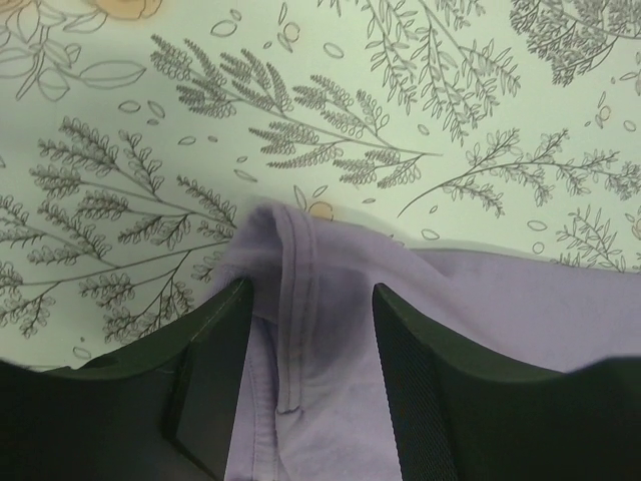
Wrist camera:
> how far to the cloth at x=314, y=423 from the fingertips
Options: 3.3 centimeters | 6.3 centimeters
6.3 centimeters
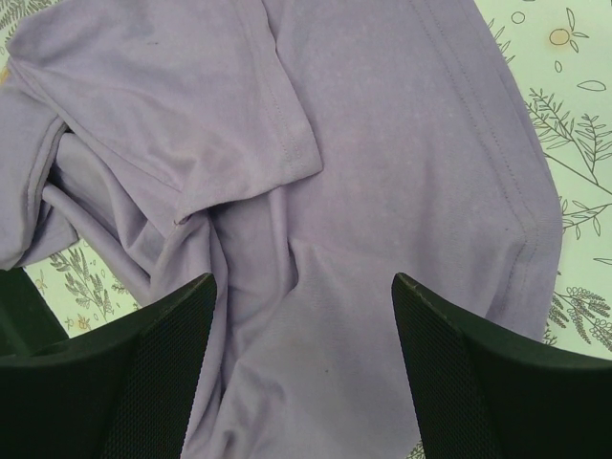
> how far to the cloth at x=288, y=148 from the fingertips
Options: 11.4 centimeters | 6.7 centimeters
11.4 centimeters
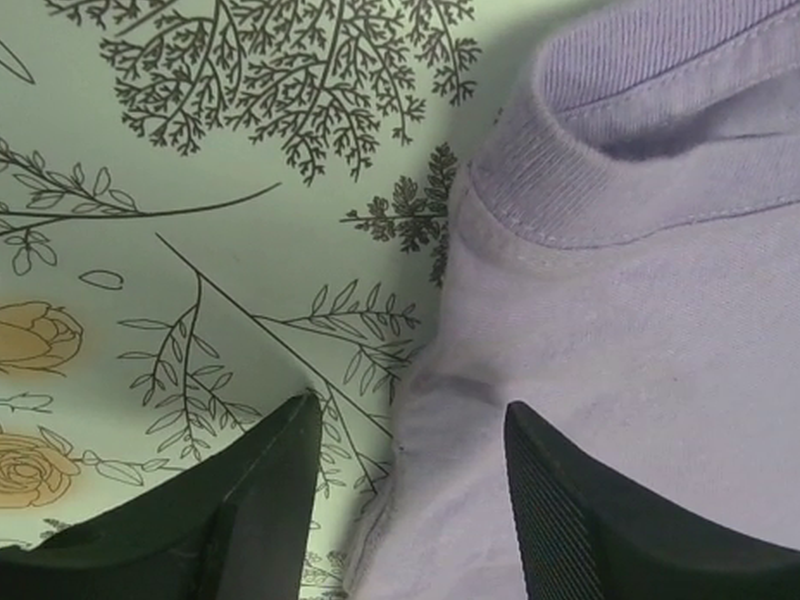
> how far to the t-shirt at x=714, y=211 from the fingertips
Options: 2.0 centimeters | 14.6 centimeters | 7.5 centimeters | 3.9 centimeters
7.5 centimeters
